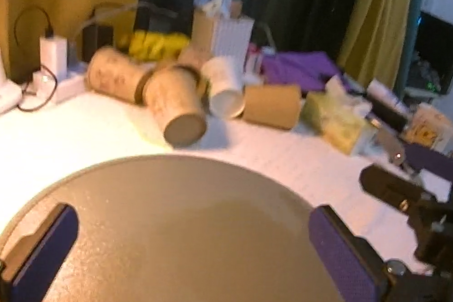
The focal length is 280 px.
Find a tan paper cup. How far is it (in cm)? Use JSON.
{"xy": [113, 74], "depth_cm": 37.9}
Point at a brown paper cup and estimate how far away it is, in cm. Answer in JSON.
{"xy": [272, 105], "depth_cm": 37.4}
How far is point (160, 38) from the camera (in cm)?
48.0
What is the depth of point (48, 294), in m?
0.151
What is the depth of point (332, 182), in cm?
31.1
